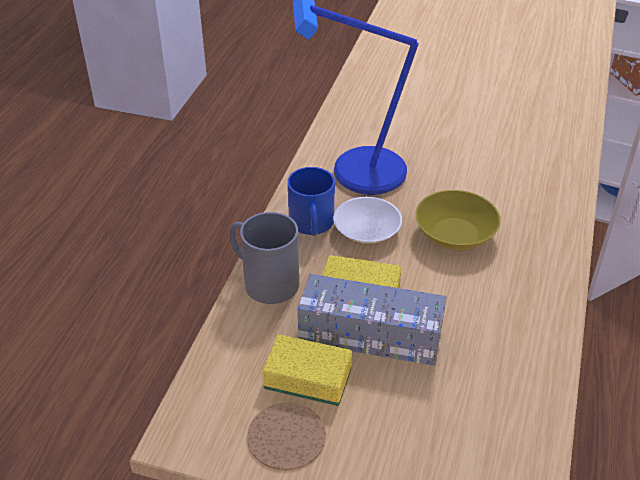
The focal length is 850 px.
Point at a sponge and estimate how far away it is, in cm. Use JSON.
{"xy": [307, 369], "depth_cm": 111.7}
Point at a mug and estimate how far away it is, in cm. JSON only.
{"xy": [311, 208], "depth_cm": 131.0}
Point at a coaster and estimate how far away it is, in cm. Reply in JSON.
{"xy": [286, 436], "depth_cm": 108.0}
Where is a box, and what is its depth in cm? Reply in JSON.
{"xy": [372, 318], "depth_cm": 114.2}
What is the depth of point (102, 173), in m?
2.96
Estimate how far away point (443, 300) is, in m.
1.17
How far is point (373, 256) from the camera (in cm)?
133.1
